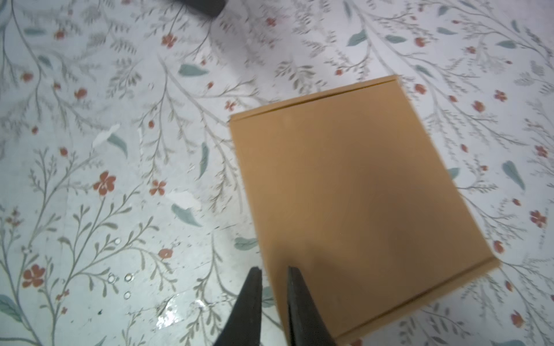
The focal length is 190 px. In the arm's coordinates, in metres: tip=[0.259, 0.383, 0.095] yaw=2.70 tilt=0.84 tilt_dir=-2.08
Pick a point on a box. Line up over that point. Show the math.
Box: at (360, 214)
Spot straight below the gripper: (272, 273)
Gap right in the picture ≈ 0.062 m
Gap up in the picture ≈ 0.035 m
Picture right, in the arm's axes = (cos(yaw), sin(yaw)) = (cos(2.70), sin(2.70)) = (-0.904, 0.427)
Picture up, in the arm's axes = (-sin(yaw), cos(yaw)) = (-0.427, -0.904)
Move = gap right × picture right + gap up × picture up = 0.062 × (-0.904, 0.427) + 0.035 × (-0.427, -0.904) = (-0.071, -0.005) m
Target = tip + move = (0.259, 0.383) + (-0.071, -0.005) = (0.188, 0.378) m
Distance to move = √((-0.071)² + (-0.005)²) = 0.071 m
Lined up before moving (within 0.02 m)? 0.071 ≥ 0.02, so no
